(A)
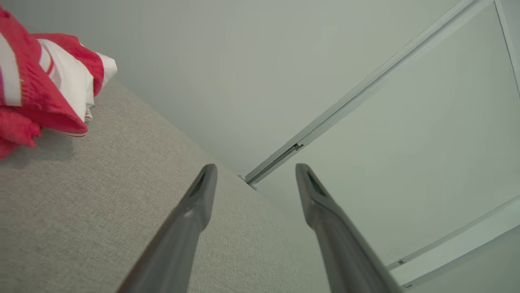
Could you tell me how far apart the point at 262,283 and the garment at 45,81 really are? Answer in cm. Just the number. 33.7
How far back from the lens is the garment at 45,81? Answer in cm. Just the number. 14.9
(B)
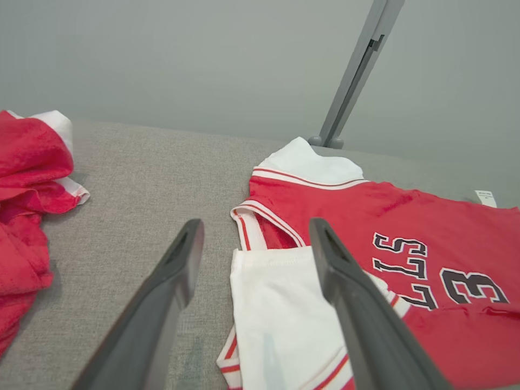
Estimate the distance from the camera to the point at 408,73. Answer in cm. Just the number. 64.7
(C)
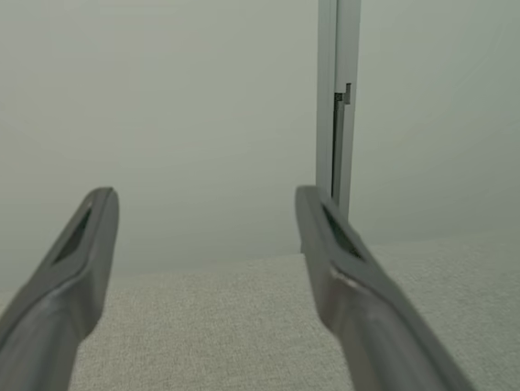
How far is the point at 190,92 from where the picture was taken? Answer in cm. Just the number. 66.4
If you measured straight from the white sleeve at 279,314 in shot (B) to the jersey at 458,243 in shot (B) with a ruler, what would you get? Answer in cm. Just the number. 24.6
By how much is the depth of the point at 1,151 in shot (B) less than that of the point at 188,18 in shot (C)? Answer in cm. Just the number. 41.6
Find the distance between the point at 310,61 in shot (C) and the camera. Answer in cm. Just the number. 69.2
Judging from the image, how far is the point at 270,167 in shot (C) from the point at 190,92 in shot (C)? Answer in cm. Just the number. 17.9
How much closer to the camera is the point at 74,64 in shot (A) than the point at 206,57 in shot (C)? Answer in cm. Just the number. 45.5
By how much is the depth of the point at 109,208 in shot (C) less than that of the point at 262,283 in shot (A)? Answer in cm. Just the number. 19.8
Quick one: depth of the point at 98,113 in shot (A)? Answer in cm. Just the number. 26.9
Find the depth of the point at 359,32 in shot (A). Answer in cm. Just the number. 59.0
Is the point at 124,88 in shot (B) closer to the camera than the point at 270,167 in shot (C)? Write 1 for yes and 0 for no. 1
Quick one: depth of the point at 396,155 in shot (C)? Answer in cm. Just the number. 79.2
